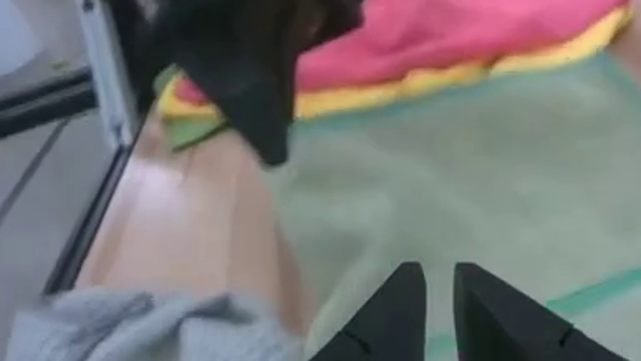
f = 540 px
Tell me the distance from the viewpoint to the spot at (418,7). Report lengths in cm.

roughly 40cm

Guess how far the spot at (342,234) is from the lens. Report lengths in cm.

roughly 29cm

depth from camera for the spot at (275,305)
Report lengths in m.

roughly 0.26m

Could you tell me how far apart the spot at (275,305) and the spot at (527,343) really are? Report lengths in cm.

roughly 20cm

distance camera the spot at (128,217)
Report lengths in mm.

roughly 377mm

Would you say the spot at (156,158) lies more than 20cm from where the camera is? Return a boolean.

true

